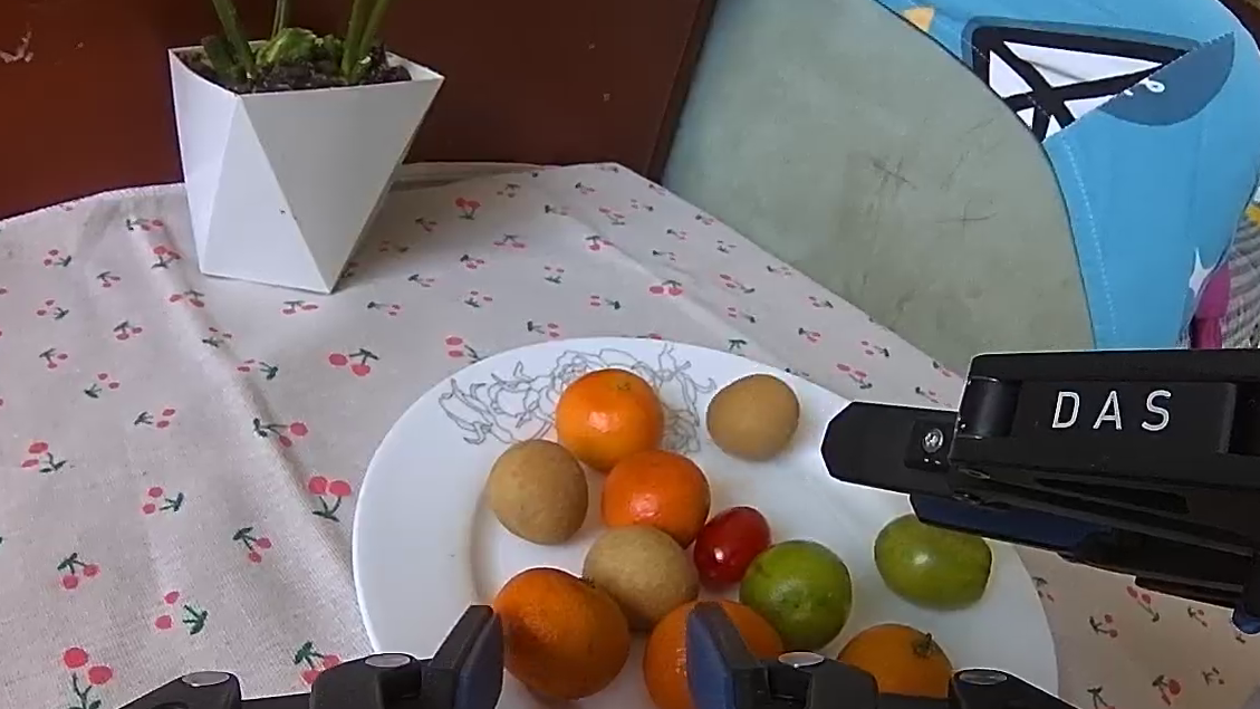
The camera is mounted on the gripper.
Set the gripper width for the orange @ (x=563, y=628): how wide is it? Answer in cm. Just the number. 3.2
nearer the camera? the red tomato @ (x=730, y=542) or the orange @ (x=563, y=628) orange
